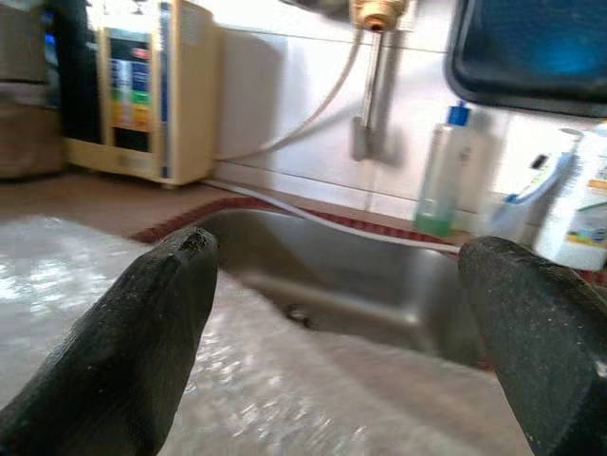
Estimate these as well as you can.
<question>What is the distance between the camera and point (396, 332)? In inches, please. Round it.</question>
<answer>It's 24 in away.</answer>
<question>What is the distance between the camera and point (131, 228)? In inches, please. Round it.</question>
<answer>It's 20 in away.</answer>
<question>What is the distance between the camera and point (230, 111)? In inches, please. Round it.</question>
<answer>It's 29 in away.</answer>
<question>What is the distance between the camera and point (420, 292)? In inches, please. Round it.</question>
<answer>It's 24 in away.</answer>
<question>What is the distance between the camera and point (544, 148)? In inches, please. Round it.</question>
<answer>It's 24 in away.</answer>
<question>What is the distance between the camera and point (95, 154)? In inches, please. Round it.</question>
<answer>It's 25 in away.</answer>
